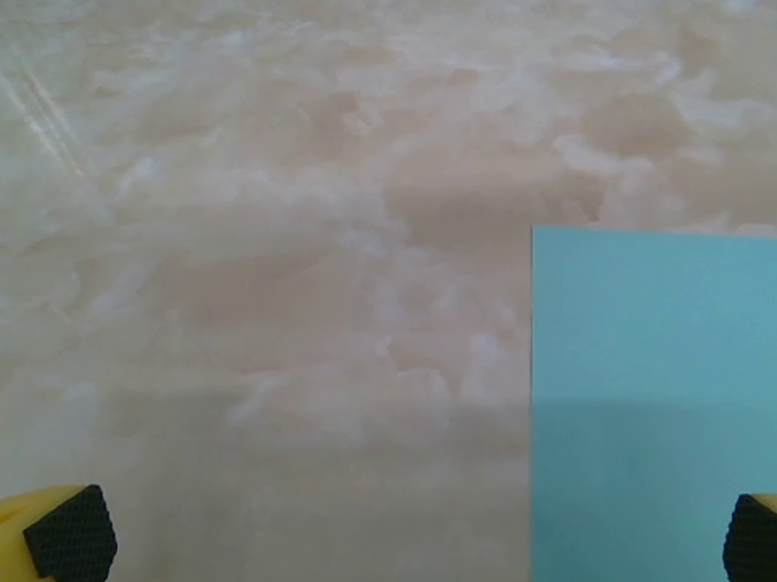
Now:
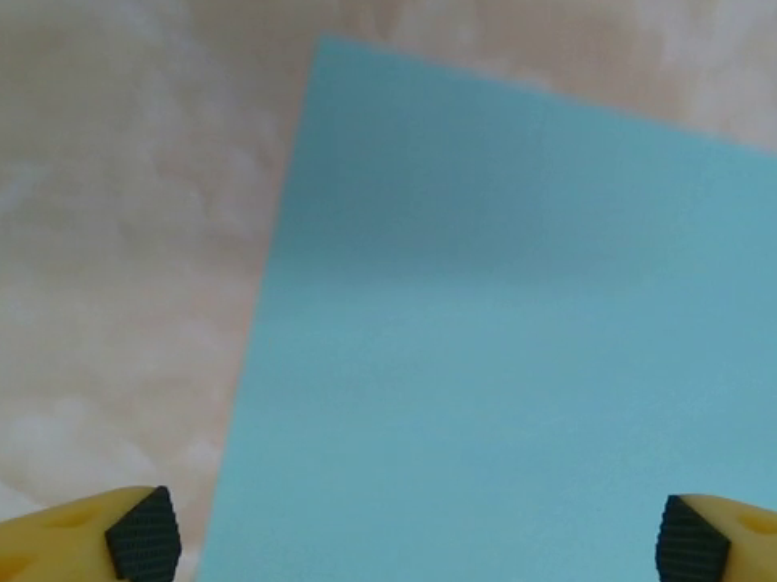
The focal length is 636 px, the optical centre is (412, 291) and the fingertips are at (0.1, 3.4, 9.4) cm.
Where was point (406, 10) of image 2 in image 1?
[607, 196]
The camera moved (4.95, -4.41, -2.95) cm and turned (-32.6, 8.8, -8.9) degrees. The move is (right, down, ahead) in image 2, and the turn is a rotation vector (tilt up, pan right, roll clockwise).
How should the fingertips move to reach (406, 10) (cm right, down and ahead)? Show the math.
In image 1: (607, 196)
Lens distortion: small
With the camera's turn undone = (607, 196) rotated by (32.6, -8.8, 8.9) degrees = (589, -210)
Shift in y = -210 - 10 = -220 px
Pixels from centre = -210 - 291 = -501 px
Depth = (focal length × move down - pixels from centre × move ahead) / shift = (636 × (-4.41) - (-501) × (-2.95)) / (-220) = (-2804.76 - 1477.95) / (-220) = -4282.71 / (-220) = 19.5 cm
Right of the camera = (x - centre x) × depth / focal length = (406 - 412) × 19.5 / 636 = -0.2 cm
Down from the camera = (y - centre y) × depth / focal length = (10 - 291) × 19.5 / 636 = -8.6 cm
Offset = (right, down, depth) - fingertips = (-0.2, -8.6, 19.5) - (0.1, 3.4, 9.4) = (-0.3, -12.0, 10.1) cm
Would closing now pinch that exact spot? no
